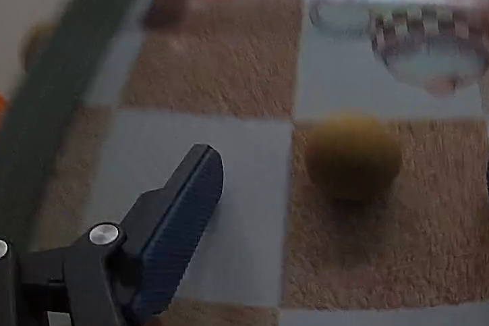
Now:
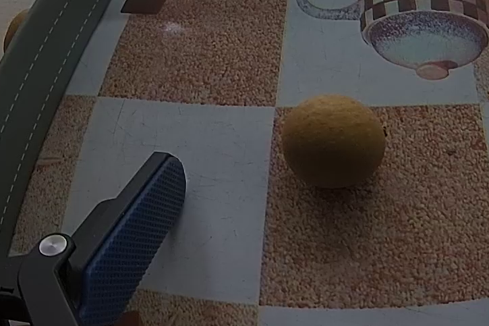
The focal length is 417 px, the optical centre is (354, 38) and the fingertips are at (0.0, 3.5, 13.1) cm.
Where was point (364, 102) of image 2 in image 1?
[378, 116]
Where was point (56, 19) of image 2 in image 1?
[73, 29]
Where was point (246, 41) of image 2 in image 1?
[262, 57]
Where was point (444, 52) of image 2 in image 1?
[451, 71]
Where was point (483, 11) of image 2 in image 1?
[487, 32]
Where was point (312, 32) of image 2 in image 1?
[326, 50]
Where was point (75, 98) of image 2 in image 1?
[94, 108]
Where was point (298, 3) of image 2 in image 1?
[312, 21]
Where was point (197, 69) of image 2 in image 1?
[216, 83]
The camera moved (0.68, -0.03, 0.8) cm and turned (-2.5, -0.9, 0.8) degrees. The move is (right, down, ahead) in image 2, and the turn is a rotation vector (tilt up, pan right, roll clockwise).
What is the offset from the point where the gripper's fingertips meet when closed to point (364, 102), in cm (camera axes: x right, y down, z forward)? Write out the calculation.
Match in image 1: (378, 116)
Lens distortion: small
Without the rotation = (378, 116) rotated by (2.5, 0.9, -0.8) degrees = (385, 97)
Parallax in x = 385 - 364 = 21 px
Pixels from centre = 385 - 354 = 31 px
Depth = (focal length × move right - pixels from centre × move ahead) / parallax = (417 × 0.68 - 31 × 0.8) / 21 = (283.56 - 24.8) / 21 = 258.76 / 21 = 12.3 cm
Right of the camera = (x - centre x) × depth / focal length = (364 - 354) × 12.3 / 417 = 0.3 cm
Down from the camera = (y - centre y) × depth / focal length = (102 - 38) × 12.3 / 417 = 1.9 cm
Offset = (right, down, depth) - fingertips = (0.3, 1.9, 12.3) - (0.0, 3.5, 13.1) = (0.3, -1.6, -0.8) cm
Between the fingers? maybe
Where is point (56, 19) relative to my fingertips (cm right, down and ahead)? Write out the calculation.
Match in image 1: (73, 29)
Lens distortion: too large to triangulate
Depth ≈ 11.7 cm
Right of the camera ≈ -10.3 cm
Down from the camera ≈ -0.7 cm
Offset = (right, down, depth) - fingertips = (-10.3, -0.7, 11.7) - (0.0, 3.5, 13.1) = (-10.3, -4.2, -1.4) cm
Between the fingers? no
